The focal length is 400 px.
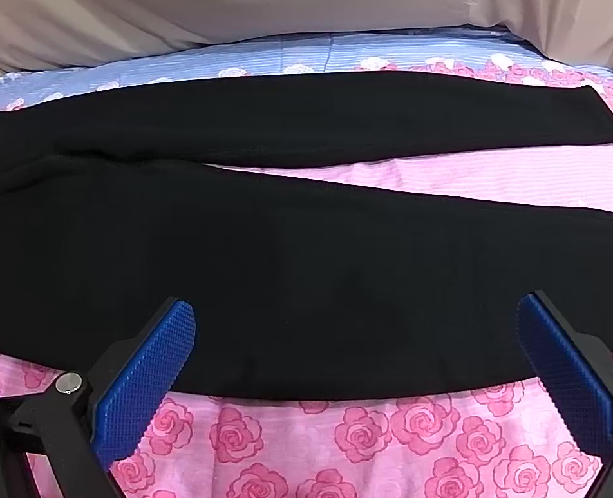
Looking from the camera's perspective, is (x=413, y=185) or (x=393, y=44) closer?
(x=413, y=185)

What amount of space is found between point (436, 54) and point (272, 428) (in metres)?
0.507

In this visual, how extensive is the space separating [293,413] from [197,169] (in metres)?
0.214

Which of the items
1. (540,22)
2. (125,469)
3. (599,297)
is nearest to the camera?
(125,469)

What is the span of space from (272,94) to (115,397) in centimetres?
39.2

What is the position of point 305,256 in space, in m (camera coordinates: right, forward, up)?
(-0.001, 0.269, -0.005)

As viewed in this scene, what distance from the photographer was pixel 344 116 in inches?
14.88

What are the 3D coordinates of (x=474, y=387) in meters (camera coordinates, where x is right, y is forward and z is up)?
(0.091, 0.202, -0.082)

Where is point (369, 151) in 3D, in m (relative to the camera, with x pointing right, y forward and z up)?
(0.056, 0.343, 0.087)

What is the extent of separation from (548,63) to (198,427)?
24.79 inches

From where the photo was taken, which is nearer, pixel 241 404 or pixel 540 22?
pixel 241 404

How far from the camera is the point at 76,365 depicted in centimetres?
21.6

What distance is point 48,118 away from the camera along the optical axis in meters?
0.405

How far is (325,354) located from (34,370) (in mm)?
200

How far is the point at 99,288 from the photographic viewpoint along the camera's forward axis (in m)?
0.255

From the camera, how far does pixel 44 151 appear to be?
340 millimetres

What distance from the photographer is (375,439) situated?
19.3cm

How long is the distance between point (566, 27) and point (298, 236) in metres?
0.509

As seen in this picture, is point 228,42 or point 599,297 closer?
point 599,297

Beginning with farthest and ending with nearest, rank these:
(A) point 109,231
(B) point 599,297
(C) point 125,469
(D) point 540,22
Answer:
(D) point 540,22 > (A) point 109,231 > (B) point 599,297 > (C) point 125,469

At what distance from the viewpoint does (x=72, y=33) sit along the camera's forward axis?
48.0 centimetres

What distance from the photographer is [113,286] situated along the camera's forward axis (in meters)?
0.256

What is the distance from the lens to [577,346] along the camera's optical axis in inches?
3.00
